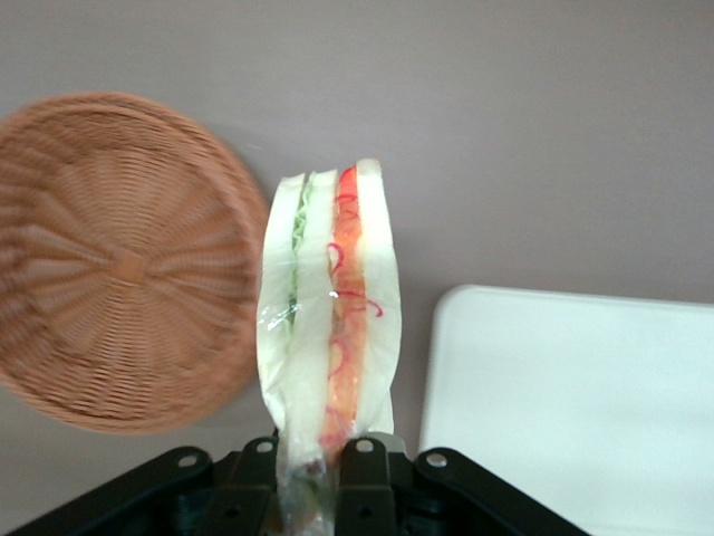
Operator: I'd like to know the distance between the surface at x=47, y=518 and the sandwich near x=327, y=335. Reply in plain English.
Robot: ~7.7cm
Operator: How much distance separates the camera from the sandwich near x=327, y=335? Reply in plain English.
Robot: Its depth is about 13.4cm.
Operator: Calculate the distance from the surface at x=383, y=95 to the basket near x=113, y=264. Reply in plain English.
Robot: Best guess: 29.6cm.
